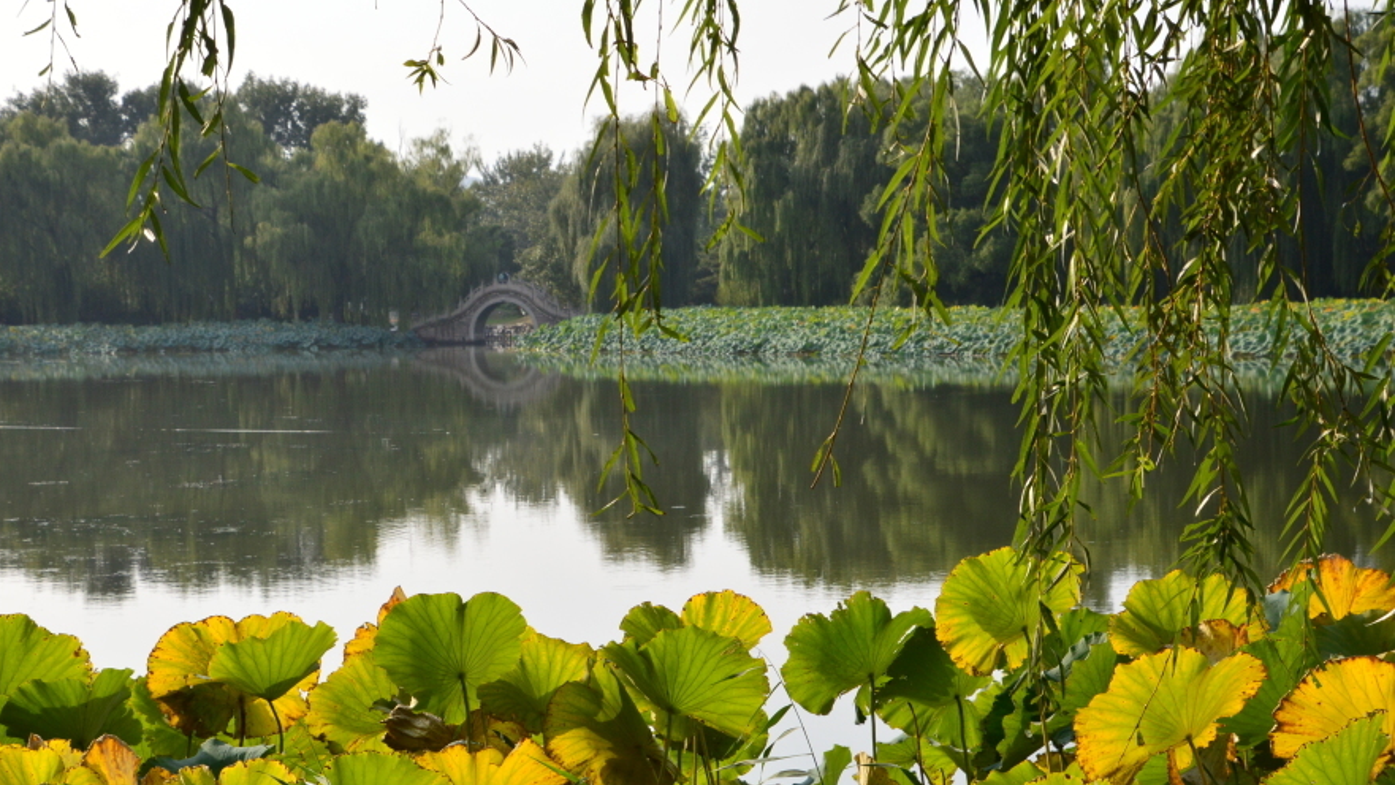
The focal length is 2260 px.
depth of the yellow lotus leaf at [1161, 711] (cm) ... 475
